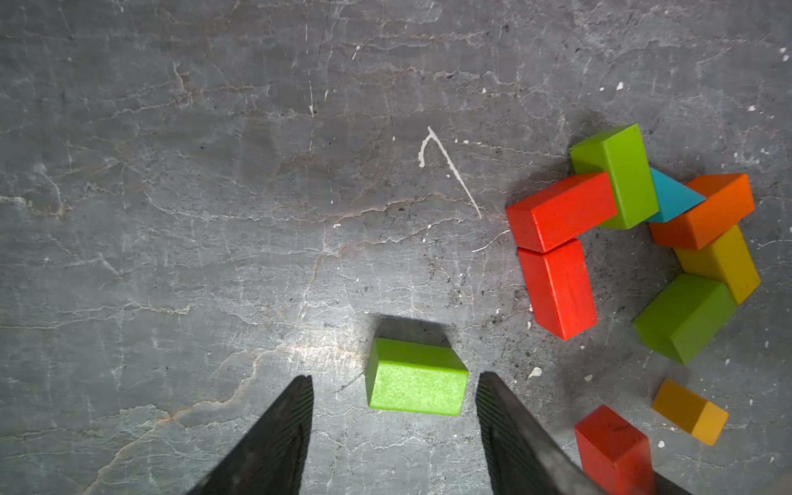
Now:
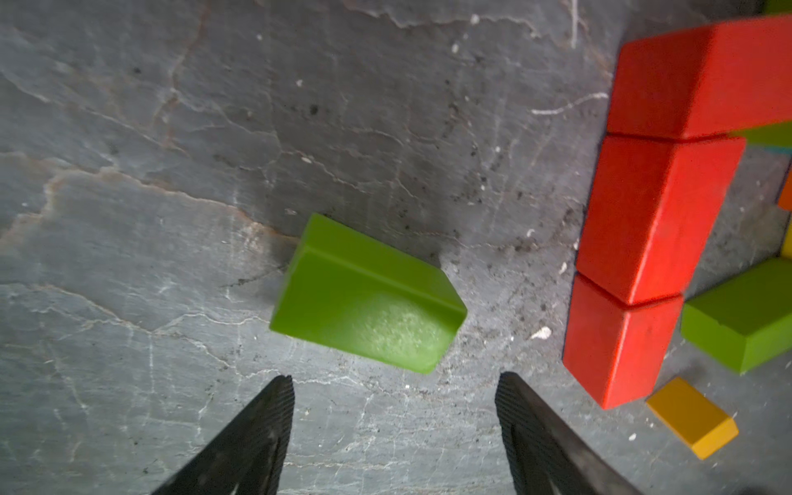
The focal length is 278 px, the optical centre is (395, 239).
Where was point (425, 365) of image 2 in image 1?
[455, 410]
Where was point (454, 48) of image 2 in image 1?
[423, 240]
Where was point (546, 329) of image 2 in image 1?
[537, 368]
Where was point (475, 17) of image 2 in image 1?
[429, 225]
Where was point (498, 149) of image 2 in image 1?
[461, 274]
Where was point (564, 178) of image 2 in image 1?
[504, 276]
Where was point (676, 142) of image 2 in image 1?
[543, 254]
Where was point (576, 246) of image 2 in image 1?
[531, 309]
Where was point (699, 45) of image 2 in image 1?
[530, 216]
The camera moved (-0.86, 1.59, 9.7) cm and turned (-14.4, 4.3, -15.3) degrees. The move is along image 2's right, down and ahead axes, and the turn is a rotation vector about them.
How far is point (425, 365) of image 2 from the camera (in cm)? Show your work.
In image 1: (455, 410)
Lens distortion: small, but non-square pixels can throw off triangulation
Depth by eye ≈ 10.2 cm
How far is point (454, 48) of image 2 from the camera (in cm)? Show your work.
In image 1: (423, 240)
Lens distortion: small, but non-square pixels can throw off triangulation
Depth by eye ≈ 9.2 cm
